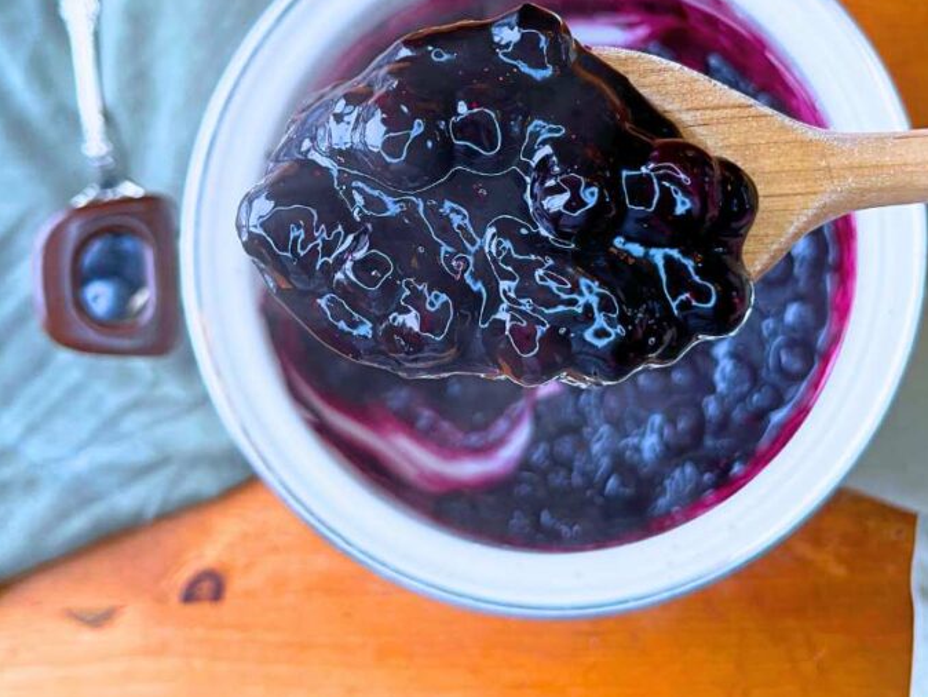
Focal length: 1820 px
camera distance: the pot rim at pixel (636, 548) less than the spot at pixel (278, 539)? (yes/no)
yes
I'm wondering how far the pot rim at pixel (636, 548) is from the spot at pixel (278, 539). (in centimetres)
~13.3 cm
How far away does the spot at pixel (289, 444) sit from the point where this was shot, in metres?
Somewhere near 0.507 m.
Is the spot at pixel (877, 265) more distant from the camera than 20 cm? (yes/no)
yes
